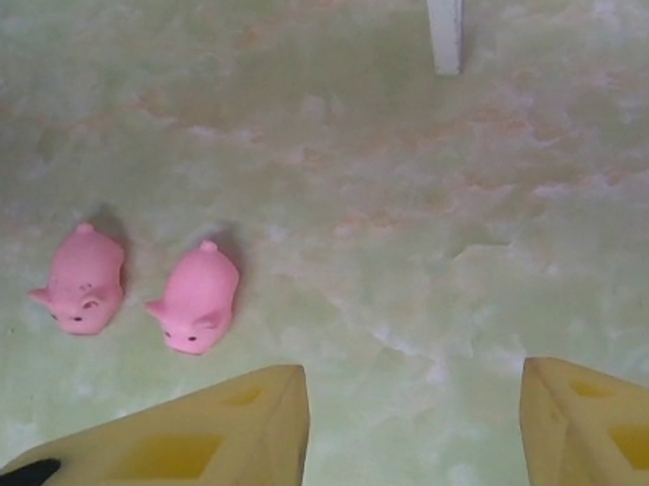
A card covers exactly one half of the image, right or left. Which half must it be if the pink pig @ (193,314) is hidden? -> left
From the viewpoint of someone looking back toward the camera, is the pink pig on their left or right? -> right
